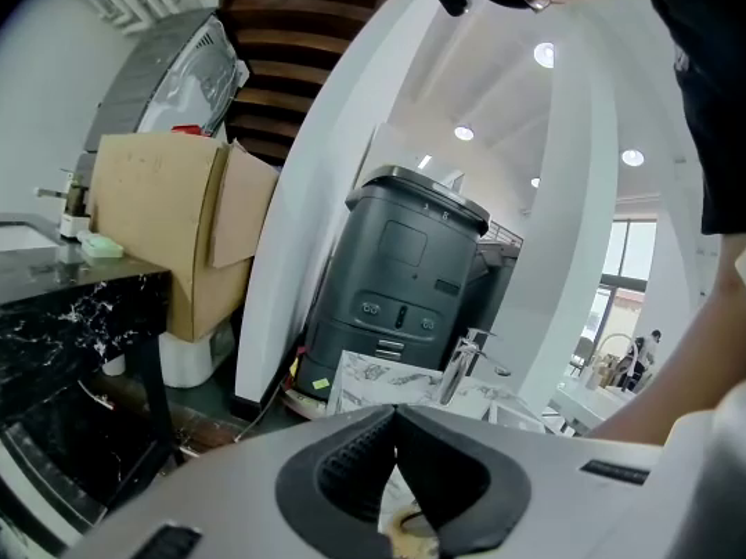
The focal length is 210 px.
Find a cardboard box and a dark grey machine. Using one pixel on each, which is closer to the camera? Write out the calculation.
Cardboard box: pixel (213, 180), depth ~ 29.5 cm
Dark grey machine: pixel (390, 294), depth ~ 72.6 cm
Comparison: 29.5 < 72.6
Closer: cardboard box
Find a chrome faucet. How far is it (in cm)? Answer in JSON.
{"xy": [468, 347], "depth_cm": 39.0}
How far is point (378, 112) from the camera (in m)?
1.314
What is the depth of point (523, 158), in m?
4.280
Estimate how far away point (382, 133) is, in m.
1.511
